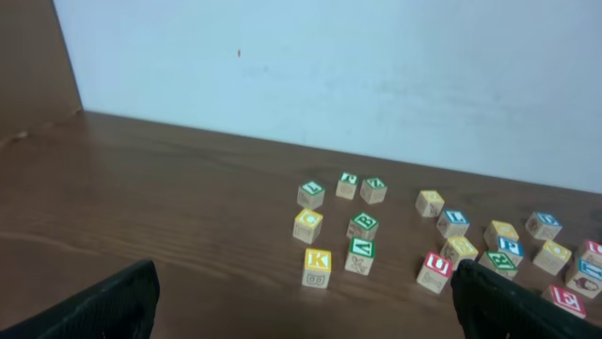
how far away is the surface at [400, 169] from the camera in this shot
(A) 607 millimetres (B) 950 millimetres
(A) 607 millimetres
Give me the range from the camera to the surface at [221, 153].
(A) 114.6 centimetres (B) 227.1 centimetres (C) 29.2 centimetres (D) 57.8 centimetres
(D) 57.8 centimetres
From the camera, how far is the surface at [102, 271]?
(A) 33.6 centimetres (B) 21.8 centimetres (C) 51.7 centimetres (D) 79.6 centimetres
(A) 33.6 centimetres
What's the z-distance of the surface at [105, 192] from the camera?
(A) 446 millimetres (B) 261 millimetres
(A) 446 millimetres
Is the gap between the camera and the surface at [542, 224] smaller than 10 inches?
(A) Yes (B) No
(B) No
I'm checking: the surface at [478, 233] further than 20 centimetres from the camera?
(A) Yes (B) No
(A) Yes
